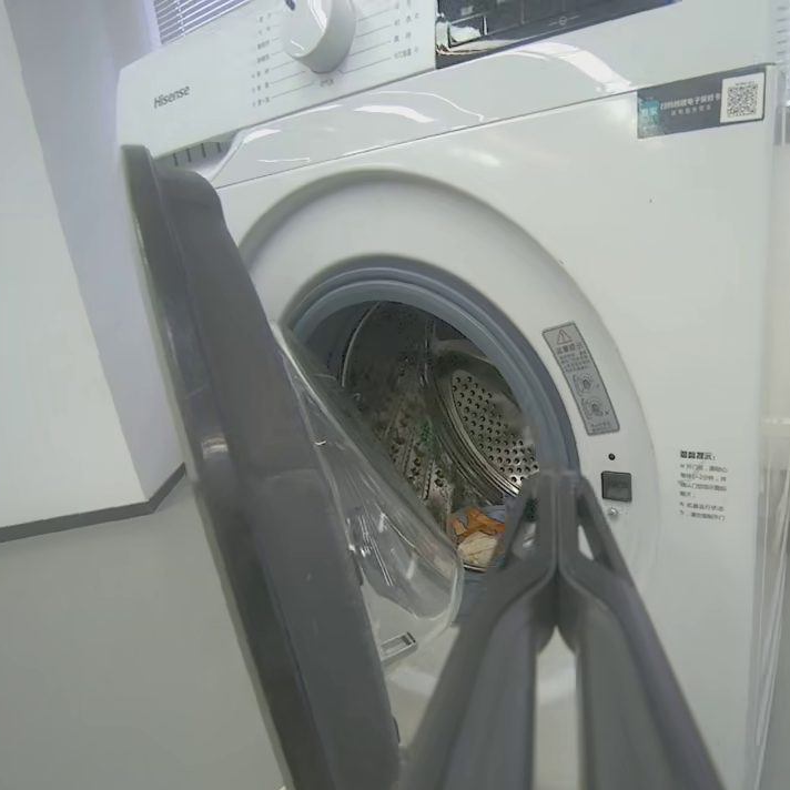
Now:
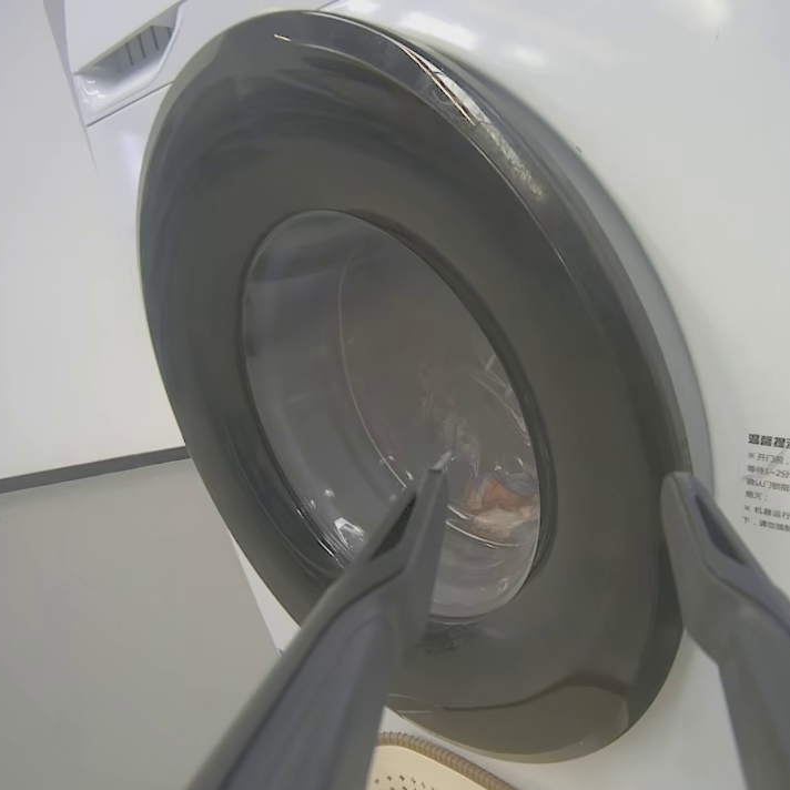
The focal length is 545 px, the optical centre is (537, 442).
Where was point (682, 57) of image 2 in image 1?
[628, 207]
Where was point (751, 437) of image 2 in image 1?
[682, 453]
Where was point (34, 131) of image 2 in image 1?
[4, 193]
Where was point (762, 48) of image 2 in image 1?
[676, 206]
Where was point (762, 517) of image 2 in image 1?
[692, 510]
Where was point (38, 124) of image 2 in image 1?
[8, 187]
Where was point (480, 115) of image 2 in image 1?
[497, 238]
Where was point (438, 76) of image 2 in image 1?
[469, 211]
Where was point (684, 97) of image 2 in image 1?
[629, 231]
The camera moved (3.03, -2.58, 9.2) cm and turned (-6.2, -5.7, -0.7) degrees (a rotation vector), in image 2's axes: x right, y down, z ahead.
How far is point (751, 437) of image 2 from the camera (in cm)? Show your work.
Same point in image 1: (682, 453)
Lens distortion: small
With the camera's turn undone = (682, 453) rotated by (6.2, 5.7, 0.7) degrees = (743, 395)
Disparity in y = 395 − 437 = -42 px
Pixels from centre = 395 − 442 = -47 px
Depth = (focal length × move down − pixels from centre × move ahead) ÷ disparity = (545 × (-2.58) − (-47) × 9.2) ÷ (-42) = (-1406.1 − (-432.4)) ÷ (-42) = -973.7 ÷ (-42) = 23.2 cm
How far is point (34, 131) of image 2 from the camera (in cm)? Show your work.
Same point in image 1: (4, 193)
Lens distortion: too large to triangulate
Depth ≈ 129.3 cm
